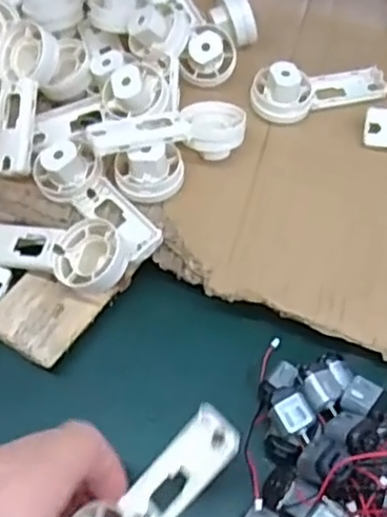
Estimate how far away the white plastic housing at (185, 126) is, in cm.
39.8
